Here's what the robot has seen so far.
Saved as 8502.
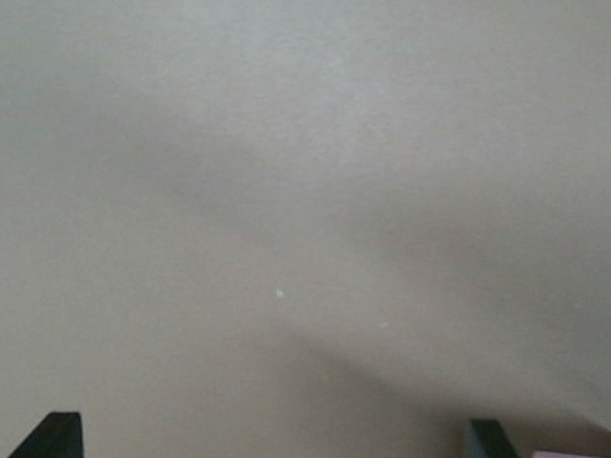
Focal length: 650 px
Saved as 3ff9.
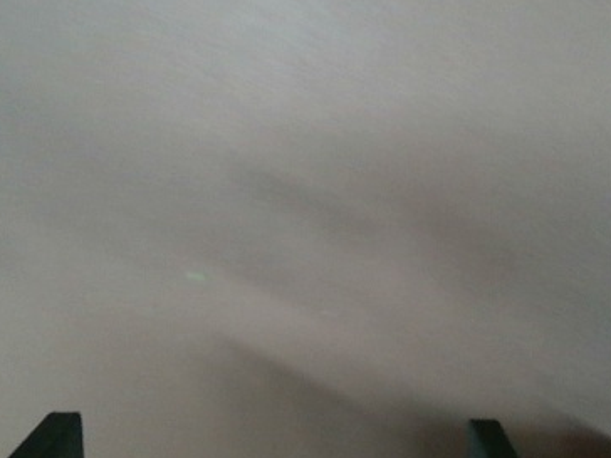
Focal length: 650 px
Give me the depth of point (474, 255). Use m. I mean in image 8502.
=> ~0.275 m
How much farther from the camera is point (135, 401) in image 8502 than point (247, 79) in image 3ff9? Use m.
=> 0.101 m
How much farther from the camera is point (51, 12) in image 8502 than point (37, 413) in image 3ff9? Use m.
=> 0.054 m
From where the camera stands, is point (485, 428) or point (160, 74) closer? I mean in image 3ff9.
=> point (485, 428)
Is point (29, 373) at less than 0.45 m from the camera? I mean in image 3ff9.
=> yes
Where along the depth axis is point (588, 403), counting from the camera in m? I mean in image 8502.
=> ~0.271 m
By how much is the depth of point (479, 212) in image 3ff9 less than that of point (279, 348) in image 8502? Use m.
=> 0.088 m
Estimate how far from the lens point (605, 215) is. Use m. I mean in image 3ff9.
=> ~0.204 m
